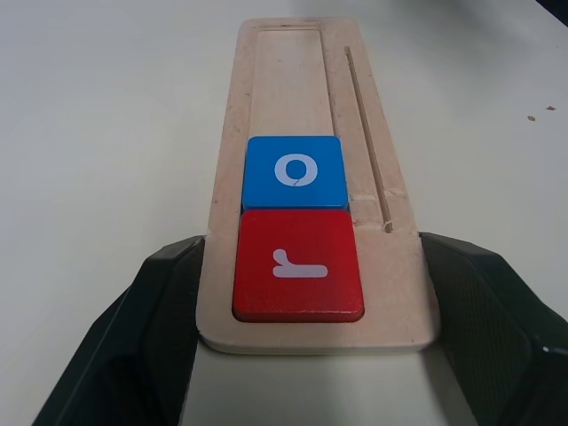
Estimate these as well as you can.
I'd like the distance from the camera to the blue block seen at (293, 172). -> Approximately 10.9 cm
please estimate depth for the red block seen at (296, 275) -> Approximately 8.8 cm
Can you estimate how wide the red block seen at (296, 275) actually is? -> Approximately 3.1 cm
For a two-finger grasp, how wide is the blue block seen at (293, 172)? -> Approximately 3.1 cm
